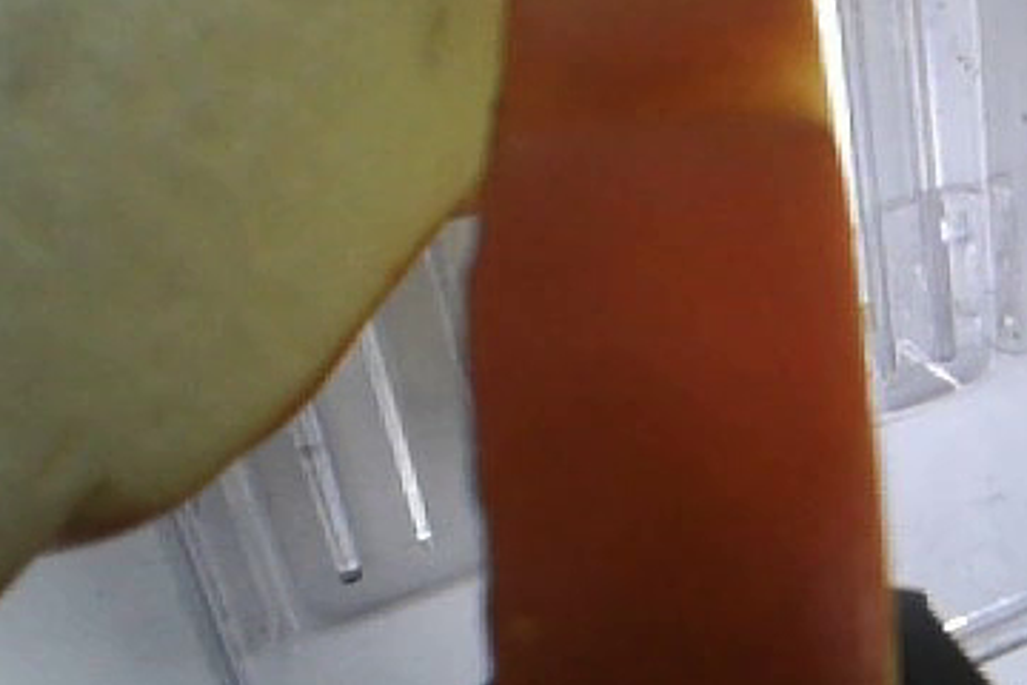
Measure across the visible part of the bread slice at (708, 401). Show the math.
Actual size ≈ 1.8 cm
Opposite edges: (475, 416), (868, 391)
Size in pixels = √((868 - 475)² + (416 - 391)²) = 394 px
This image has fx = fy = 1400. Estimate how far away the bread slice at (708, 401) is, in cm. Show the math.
Depth = focal length · actual size / size in pixels = 1400 · 1.8 / 394 = 6.4 cm
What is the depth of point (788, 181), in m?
0.07
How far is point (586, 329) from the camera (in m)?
0.06
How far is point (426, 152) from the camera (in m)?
0.13
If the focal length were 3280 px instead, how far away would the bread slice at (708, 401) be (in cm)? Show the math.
Depth = focal length · actual size / size in pixels = 3280 · 1.8 / 394 = 15.0 cm
